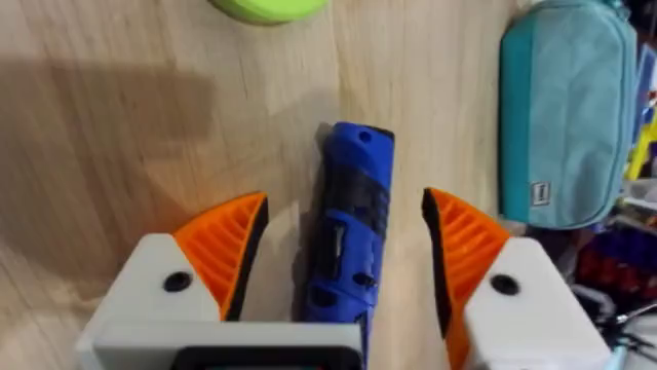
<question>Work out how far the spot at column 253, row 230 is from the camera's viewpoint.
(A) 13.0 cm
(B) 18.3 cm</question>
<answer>(B)</answer>
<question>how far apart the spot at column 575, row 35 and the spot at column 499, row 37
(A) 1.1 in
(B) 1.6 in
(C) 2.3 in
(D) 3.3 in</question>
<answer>(C)</answer>
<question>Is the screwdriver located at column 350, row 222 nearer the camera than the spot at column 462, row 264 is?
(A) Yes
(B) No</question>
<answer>(B)</answer>
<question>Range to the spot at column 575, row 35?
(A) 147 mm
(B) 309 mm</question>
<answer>(B)</answer>
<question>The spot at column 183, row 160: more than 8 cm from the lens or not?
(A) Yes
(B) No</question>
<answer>(A)</answer>
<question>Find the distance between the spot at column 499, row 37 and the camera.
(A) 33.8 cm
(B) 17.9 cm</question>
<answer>(A)</answer>
